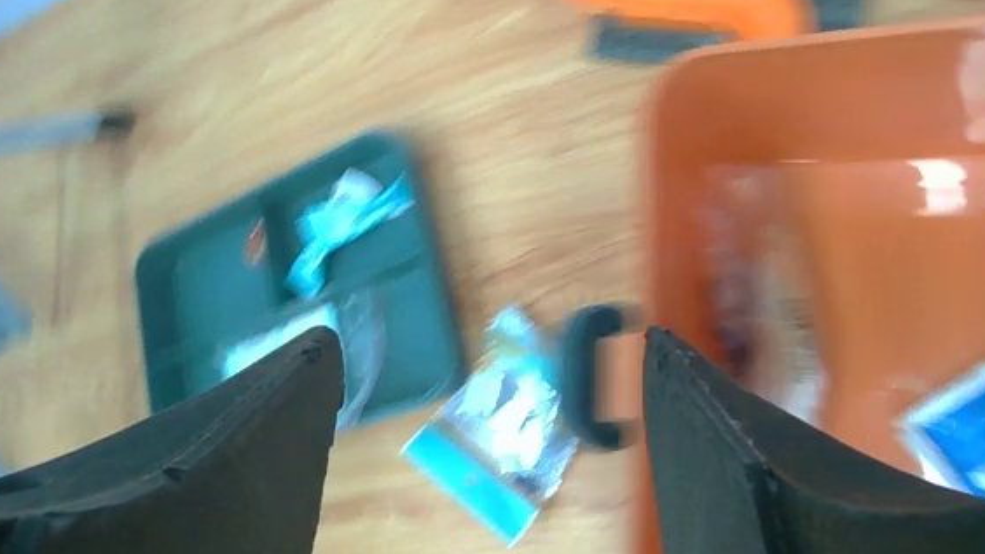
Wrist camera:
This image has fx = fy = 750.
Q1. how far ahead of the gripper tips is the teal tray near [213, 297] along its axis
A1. 20.7 centimetres

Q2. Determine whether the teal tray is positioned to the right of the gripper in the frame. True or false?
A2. false

